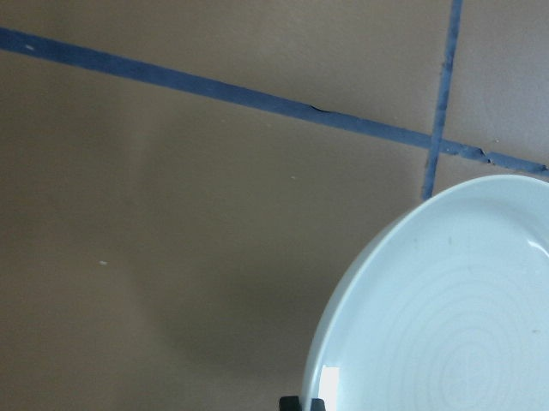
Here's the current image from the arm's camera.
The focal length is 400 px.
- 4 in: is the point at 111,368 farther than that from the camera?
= Yes.
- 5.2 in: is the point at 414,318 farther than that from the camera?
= Yes.
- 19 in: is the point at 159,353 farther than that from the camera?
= No.
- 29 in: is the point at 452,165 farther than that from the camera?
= No.
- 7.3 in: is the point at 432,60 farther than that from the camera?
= Yes.
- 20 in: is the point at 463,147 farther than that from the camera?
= No.
